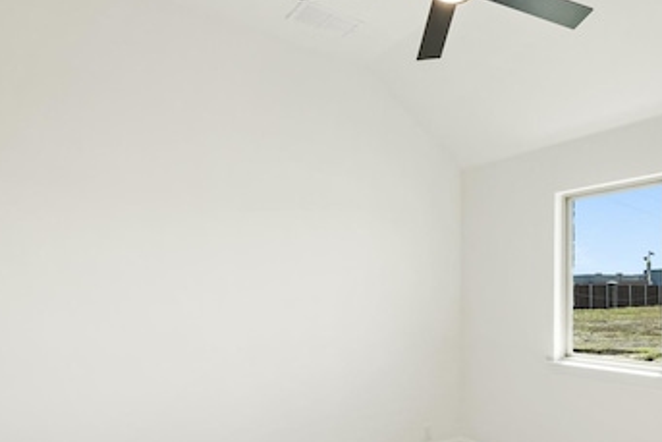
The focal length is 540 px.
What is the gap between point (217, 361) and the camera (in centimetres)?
347

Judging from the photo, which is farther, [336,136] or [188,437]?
[336,136]

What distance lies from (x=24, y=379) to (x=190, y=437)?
3.00ft

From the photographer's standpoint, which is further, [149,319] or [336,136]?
[336,136]

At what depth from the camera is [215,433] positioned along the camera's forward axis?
3404 mm

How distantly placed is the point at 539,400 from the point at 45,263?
3210 millimetres

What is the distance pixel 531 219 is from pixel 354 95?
5.30 ft

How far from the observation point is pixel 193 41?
3661 mm

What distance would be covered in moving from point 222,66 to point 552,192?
2360mm

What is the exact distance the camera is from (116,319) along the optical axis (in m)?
3.25

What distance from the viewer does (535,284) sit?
3.80 m

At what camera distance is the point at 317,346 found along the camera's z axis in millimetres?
3806

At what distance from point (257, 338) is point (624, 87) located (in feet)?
9.06

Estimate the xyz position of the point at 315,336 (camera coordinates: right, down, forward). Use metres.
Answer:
(-0.09, 0.83, 3.81)

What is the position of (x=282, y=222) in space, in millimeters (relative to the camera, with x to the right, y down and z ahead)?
(-297, 35, 3790)

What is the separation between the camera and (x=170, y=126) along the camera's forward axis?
3524 mm

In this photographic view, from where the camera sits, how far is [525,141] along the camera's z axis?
3.90 metres

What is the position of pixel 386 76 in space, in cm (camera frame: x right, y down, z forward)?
(46, -107, 424)

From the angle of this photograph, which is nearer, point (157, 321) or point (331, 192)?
point (157, 321)

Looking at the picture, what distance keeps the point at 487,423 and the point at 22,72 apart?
377cm

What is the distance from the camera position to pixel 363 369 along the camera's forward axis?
13.0 ft
